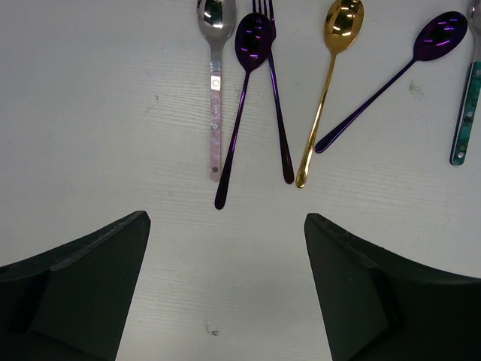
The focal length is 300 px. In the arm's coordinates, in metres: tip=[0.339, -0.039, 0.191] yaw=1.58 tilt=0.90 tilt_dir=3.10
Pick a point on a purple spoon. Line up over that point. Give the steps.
Purple spoon: at (443, 34)
Spot straight below the gripper: (222, 203)
Error right in the picture ≈ 0.231 m
Error up in the picture ≈ 0.179 m
Picture right, in the arm's axes = (cos(yaw), sin(yaw)) = (cos(1.58), sin(1.58)) = (-0.009, 1.000)
Picture up, in the arm's axes = (-sin(yaw), cos(yaw)) = (-1.000, -0.009)
Move = error right · picture right + error up · picture up = 0.231 · (-0.009, 1.000) + 0.179 · (-1.000, -0.009) = (-0.181, 0.229) m
New position = tip + move = (0.339, -0.039) + (-0.181, 0.229) = (0.158, 0.190) m
Length of the move = √((-0.181)² + 0.229²) = 0.292 m
Lined up before the move (within 0.02 m)? 0.292 ≥ 0.02, so no
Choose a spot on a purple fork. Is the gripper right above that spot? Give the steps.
Purple fork: at (288, 171)
Spot straight below the gripper: (222, 203)
Error right in the picture ≈ 0.071 m
Error up in the picture ≈ 0.035 m
Picture right, in the arm's axes = (cos(yaw), sin(yaw)) = (cos(1.58), sin(1.58)) = (-0.009, 1.000)
Picture up, in the arm's axes = (-sin(yaw), cos(yaw)) = (-1.000, -0.009)
Move = error right · picture right + error up · picture up = 0.071 · (-0.009, 1.000) + 0.035 · (-1.000, -0.009) = (-0.036, 0.071) m
New position = tip + move = (0.339, -0.039) + (-0.036, 0.071) = (0.303, 0.032) m
Length of the move = √((-0.036)² + 0.071²) = 0.080 m
Lined up (within 0.02 m)? 0.080 ≥ 0.02, so no
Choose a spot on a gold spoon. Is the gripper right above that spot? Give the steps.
Gold spoon: at (344, 18)
Spot straight below the gripper: (222, 203)
Error right in the picture ≈ 0.124 m
Error up in the picture ≈ 0.192 m
Picture right, in the arm's axes = (cos(yaw), sin(yaw)) = (cos(1.58), sin(1.58)) = (-0.009, 1.000)
Picture up, in the arm's axes = (-sin(yaw), cos(yaw)) = (-1.000, -0.009)
Move = error right · picture right + error up · picture up = 0.124 · (-0.009, 1.000) + 0.192 · (-1.000, -0.009) = (-0.193, 0.122) m
New position = tip + move = (0.339, -0.039) + (-0.193, 0.122) = (0.146, 0.083) m
Length of the move = √((-0.193)² + 0.122²) = 0.228 m
Lined up (within 0.02 m)? 0.228 ≥ 0.02, so no
